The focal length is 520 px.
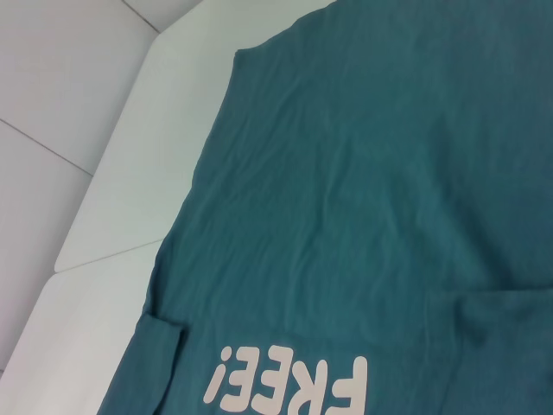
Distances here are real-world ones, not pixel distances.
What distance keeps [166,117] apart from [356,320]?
24.99 inches

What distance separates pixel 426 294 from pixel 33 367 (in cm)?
63.3

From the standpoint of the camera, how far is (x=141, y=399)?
20.64 inches

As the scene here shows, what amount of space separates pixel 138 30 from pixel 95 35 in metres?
0.11

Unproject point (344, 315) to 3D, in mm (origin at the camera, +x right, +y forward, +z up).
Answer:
(48, 402, -80)

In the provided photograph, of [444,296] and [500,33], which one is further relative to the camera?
[500,33]

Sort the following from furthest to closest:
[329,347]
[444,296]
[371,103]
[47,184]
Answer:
[47,184] → [371,103] → [329,347] → [444,296]

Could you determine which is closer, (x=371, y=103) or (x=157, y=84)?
(x=371, y=103)

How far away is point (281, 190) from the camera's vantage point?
54.9cm

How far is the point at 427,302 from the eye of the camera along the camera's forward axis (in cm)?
35.6

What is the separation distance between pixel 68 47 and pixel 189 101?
13.80 inches

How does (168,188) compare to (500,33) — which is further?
(168,188)

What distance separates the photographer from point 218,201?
0.63 metres

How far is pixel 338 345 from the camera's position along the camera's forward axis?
39.1 cm

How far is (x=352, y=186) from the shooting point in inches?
18.64

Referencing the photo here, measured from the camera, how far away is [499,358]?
0.990ft

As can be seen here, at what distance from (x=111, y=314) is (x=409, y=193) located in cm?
43.8

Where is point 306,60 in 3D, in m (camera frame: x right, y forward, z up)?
(0.031, 0.658, 0.187)

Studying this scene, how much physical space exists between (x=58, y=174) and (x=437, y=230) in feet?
2.71

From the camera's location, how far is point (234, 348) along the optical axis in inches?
18.57

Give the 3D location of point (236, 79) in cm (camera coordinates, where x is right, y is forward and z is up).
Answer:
(-6.7, 78.2, 19.5)

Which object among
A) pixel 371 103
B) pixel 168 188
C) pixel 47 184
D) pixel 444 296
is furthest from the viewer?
pixel 47 184

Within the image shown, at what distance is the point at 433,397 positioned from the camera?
320 mm
